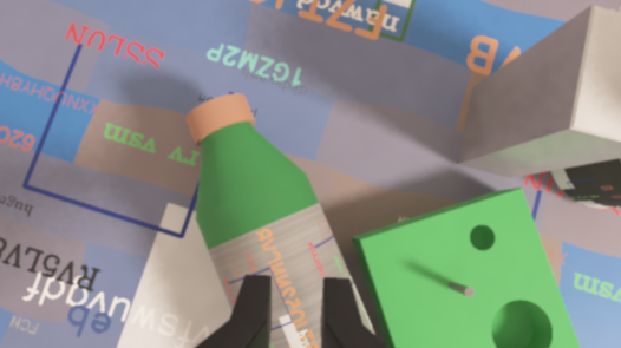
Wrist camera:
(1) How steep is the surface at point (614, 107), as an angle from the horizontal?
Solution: Approx. 0°
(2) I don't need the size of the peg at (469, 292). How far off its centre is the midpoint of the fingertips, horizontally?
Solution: Approx. 0.08 meters
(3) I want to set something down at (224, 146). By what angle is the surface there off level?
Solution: Approx. 27°
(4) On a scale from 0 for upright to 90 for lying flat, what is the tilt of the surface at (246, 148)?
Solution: Approx. 57°
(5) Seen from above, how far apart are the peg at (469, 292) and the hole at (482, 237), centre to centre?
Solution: Approx. 0.03 meters
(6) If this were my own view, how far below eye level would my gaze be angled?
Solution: Approx. 83°
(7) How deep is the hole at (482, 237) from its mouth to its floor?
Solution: Approx. 0.01 meters
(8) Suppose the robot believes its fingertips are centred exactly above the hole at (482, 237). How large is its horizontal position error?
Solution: Approx. 0.09 meters
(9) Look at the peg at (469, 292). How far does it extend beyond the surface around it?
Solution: Approx. 0.02 meters
